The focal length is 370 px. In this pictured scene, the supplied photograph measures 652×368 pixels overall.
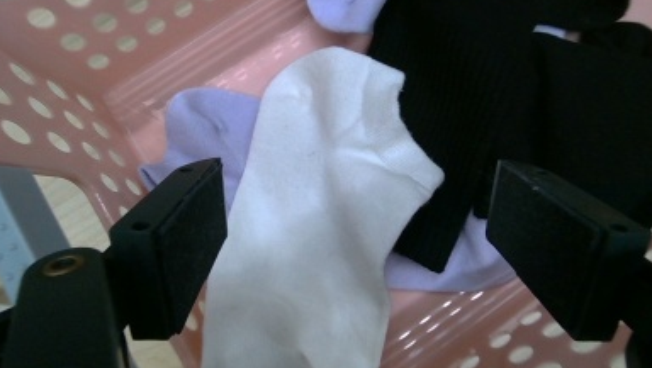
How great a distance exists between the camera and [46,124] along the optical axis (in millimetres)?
128

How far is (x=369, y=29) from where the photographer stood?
0.165 m

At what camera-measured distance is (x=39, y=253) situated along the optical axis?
95 mm

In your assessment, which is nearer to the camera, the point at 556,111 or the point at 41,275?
the point at 41,275

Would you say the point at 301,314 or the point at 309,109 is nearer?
the point at 301,314

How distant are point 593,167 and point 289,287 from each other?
0.422 ft

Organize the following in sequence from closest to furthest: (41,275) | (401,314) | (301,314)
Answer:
1. (41,275)
2. (301,314)
3. (401,314)

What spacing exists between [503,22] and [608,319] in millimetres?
130

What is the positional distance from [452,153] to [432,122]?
1.6 centimetres

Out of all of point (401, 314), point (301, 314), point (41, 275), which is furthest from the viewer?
point (401, 314)

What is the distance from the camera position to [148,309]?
73 mm

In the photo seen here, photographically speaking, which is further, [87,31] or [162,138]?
[162,138]

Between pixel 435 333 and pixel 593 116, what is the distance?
0.372ft

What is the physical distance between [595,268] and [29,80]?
0.181 meters

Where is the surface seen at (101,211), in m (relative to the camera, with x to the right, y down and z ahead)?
(-0.078, 0.009, 0.129)

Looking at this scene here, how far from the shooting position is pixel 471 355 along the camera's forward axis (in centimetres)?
15.1

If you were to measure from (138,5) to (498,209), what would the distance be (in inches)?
6.27

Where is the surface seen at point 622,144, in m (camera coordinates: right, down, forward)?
(0.118, -0.016, 0.143)

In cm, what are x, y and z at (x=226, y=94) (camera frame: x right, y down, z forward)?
(-4.8, -4.3, 17.8)

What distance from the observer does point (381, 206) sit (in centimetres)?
14.4

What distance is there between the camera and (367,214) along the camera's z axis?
145 millimetres

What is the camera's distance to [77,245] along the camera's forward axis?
0.179 m

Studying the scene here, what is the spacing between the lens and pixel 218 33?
0.605ft
